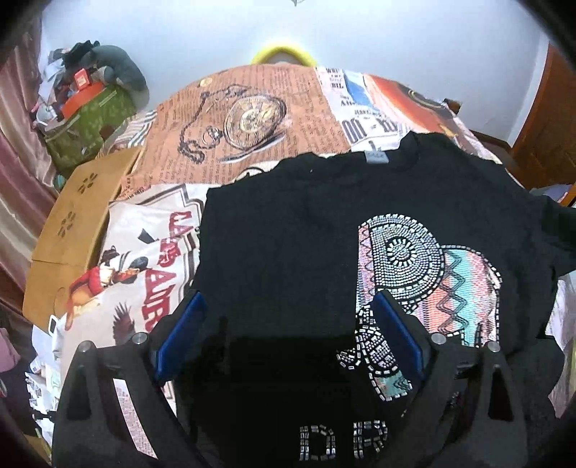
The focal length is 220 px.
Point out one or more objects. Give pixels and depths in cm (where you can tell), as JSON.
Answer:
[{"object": "printed bedspread", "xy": [252, 119], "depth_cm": 37.1}, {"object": "black T-shirt", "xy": [288, 244], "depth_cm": 17.7}, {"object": "cardboard box", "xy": [79, 230]}, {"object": "green bag", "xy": [90, 122]}, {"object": "beaded elephant design", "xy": [424, 280], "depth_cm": 14.6}]

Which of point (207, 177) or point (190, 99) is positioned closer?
point (207, 177)

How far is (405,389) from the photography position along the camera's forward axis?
0.350ft

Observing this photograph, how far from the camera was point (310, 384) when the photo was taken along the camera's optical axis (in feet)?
0.382

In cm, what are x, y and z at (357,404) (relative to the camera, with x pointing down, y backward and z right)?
(11.1, -10.5, 4.4)

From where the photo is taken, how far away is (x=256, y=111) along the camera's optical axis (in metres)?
0.373

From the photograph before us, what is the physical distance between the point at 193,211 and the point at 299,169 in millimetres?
172

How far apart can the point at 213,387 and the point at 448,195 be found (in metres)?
0.278

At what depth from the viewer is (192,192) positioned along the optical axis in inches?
12.64

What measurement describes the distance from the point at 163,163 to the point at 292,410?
15.63 inches

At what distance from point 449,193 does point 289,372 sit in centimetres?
23.0

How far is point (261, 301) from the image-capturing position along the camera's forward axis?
0.150 metres

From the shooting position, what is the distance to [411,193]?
0.653 feet

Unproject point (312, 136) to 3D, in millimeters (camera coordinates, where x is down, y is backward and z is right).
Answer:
(-150, -321, 38)

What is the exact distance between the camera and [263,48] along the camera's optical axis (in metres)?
0.870

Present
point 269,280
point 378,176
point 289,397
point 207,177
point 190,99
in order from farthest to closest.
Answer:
1. point 190,99
2. point 207,177
3. point 378,176
4. point 269,280
5. point 289,397

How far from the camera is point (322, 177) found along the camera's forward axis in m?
0.224
